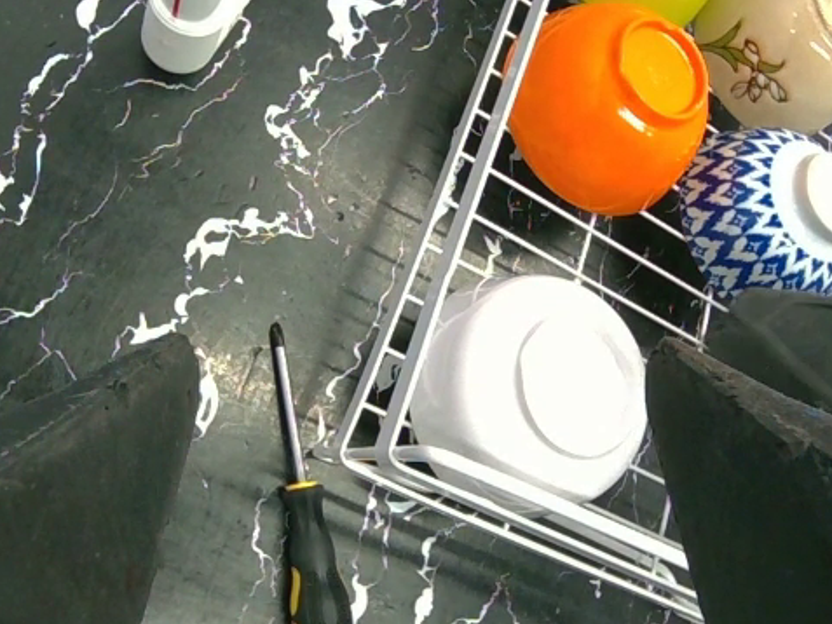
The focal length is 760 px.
> Q: lateral offset of the white bowl @ (529, 396) from the end effector's fingertips.
Right: 4.0 centimetres.
> Q: lateral offset of the screwdriver @ (318, 607) from the end effector's fingertips.
Left: 4.4 centimetres.
> Q: lateral offset of the orange bowl @ (606, 122) from the end effector's fingertips.
Right: 8.5 centimetres.
> Q: lateral offset of the blue-and-white bowl @ (775, 201) from the end effector's fingertips.
Right: 18.1 centimetres.
